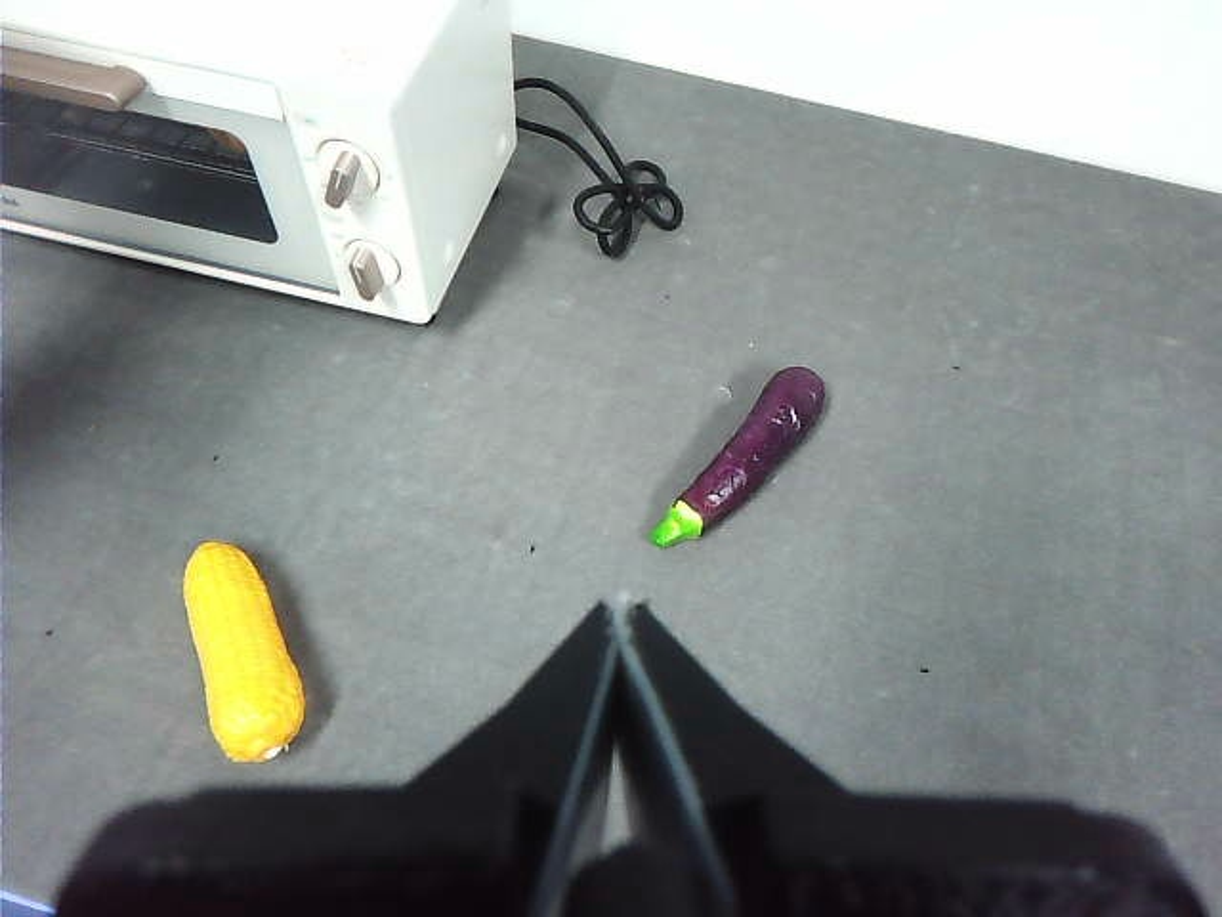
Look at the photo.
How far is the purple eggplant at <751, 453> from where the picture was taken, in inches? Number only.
22
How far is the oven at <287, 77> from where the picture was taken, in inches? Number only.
18
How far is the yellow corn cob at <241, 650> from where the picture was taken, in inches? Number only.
18
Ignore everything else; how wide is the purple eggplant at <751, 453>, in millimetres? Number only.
33
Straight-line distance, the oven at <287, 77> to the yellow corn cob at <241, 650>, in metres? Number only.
0.30
